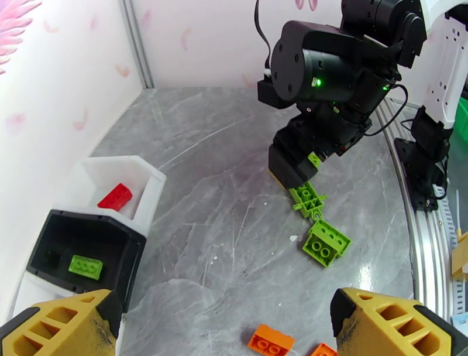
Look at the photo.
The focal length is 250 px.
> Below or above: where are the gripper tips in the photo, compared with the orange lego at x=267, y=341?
Above.
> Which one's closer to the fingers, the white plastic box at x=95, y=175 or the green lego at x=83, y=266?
The green lego.
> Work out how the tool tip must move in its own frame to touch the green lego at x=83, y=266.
Left 234 millimetres, down 181 millimetres, forward 175 millimetres.
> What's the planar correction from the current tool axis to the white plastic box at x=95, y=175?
Left 261 millimetres, down 95 millimetres.
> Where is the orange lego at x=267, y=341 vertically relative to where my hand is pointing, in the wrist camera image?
Down 188 millimetres.
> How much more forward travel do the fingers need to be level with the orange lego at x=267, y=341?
About 71 millimetres.
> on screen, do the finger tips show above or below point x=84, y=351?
Above.
